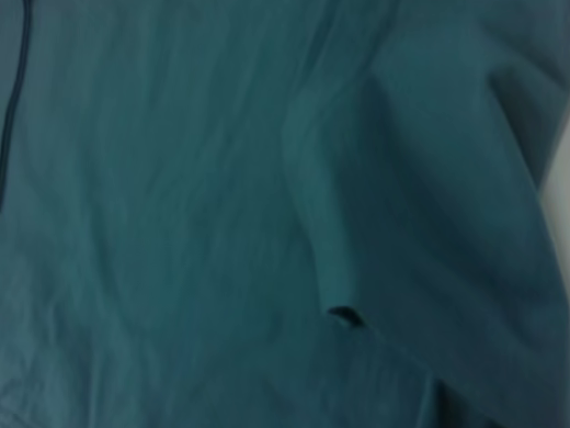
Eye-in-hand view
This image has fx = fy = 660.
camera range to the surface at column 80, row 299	12.6 inches
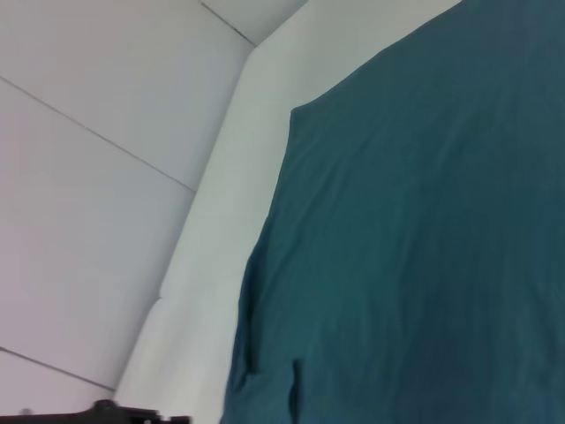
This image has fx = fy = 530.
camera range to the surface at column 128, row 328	35.7 inches
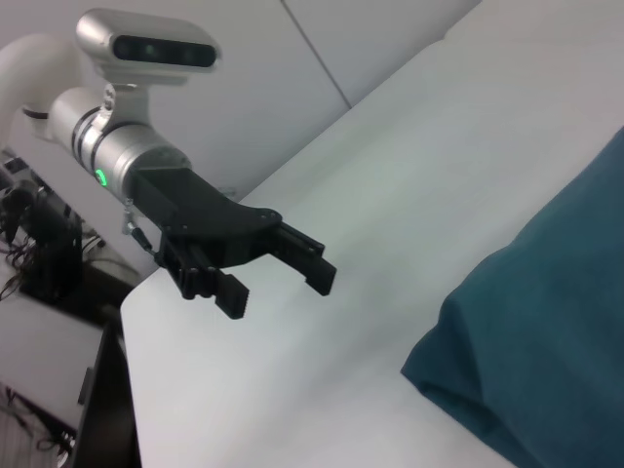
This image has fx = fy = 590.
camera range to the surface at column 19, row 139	28.3 inches
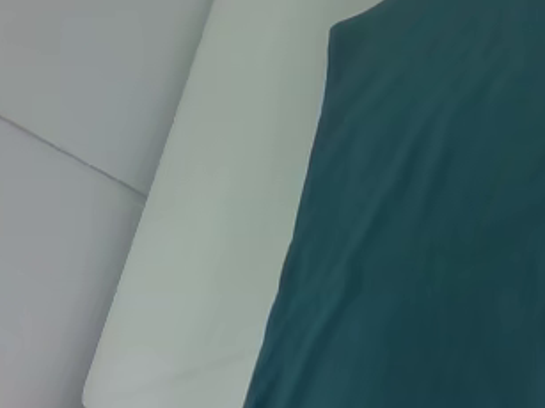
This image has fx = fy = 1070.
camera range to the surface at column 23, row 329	37.9 inches
